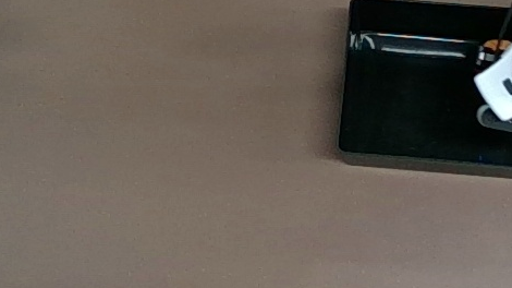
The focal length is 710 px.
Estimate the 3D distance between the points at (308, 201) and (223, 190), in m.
0.129
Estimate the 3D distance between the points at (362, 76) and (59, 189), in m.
0.490
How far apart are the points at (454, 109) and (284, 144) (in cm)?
26.9
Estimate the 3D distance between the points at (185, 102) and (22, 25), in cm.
30.4
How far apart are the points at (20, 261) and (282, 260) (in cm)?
38.1
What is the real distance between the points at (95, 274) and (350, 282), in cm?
36.9
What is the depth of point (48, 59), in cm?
113.6
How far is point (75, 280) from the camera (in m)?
1.025
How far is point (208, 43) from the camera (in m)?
1.144
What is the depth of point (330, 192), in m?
1.066
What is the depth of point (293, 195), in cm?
106.6
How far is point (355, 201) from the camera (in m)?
1.063
